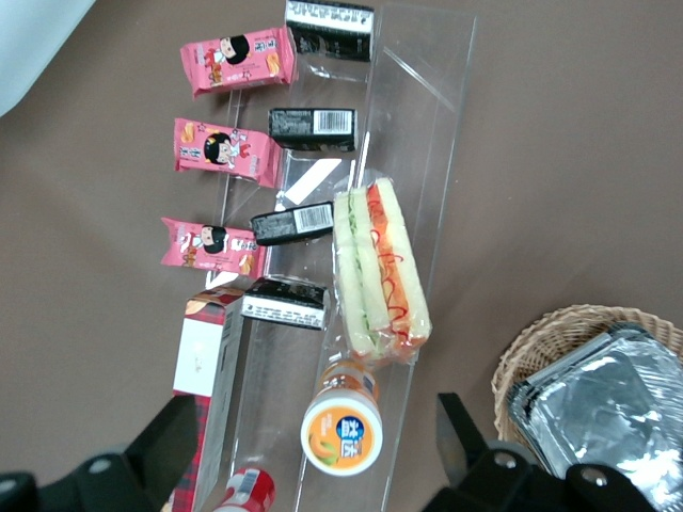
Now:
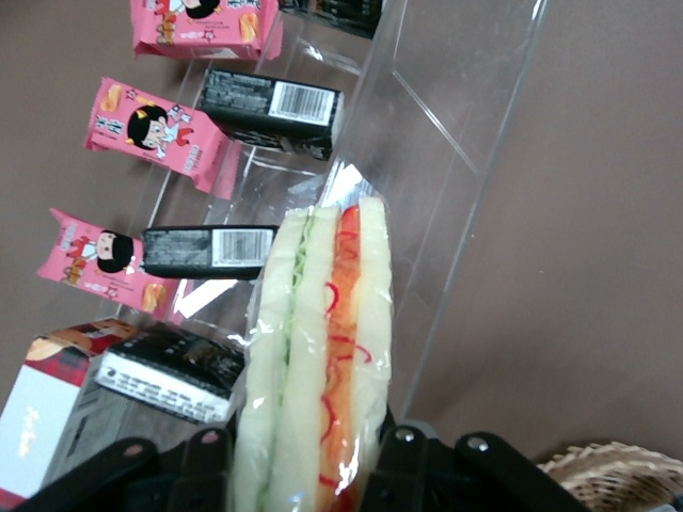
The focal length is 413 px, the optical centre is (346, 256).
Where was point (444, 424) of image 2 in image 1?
[457, 316]
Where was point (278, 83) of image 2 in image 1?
[315, 112]
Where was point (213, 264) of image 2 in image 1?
[298, 231]
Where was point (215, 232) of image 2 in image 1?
[294, 211]
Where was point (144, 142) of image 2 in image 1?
[218, 159]
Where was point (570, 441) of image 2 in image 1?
[545, 311]
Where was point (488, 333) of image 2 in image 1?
[478, 248]
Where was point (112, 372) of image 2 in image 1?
[250, 307]
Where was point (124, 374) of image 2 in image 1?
[258, 307]
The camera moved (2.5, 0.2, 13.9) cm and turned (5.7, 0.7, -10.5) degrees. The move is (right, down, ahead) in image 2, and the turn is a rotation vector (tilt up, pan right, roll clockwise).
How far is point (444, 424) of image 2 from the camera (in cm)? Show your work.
Match in image 1: (457, 316)
Lens distortion: small
Corrected for the turn = (457, 316) rotated by (-5.7, -0.7, 10.5) degrees = (437, 378)
Disparity in y = 378 - 424 = -46 px
Pixels from centre = 378 - 256 = 122 px
Depth = (focal length * move down - pixels from centre * move ahead) / disparity = (413 * 0.2 - 122 * 13.9) / (-46) = (82.6 - 1695.8) / (-46) = -1613.2 / (-46) = 35.1 cm
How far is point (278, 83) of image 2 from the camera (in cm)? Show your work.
Match in image 1: (315, 112)
Lens distortion: small
Corrected for the turn = (315, 112) rotated by (-5.7, -0.7, 10.5) degrees = (333, 153)
Disparity in y = 153 - 83 = 70 px
Pixels from centre = 153 - 256 = -103 px
Depth = (focal length * move down - pixels from centre * move ahead) / disparity = (413 * 0.2 - (-103) * 13.9) / 70 = (82.6 - (-1431.7)) / 70 = 1514.3 / 70 = 21.6 cm
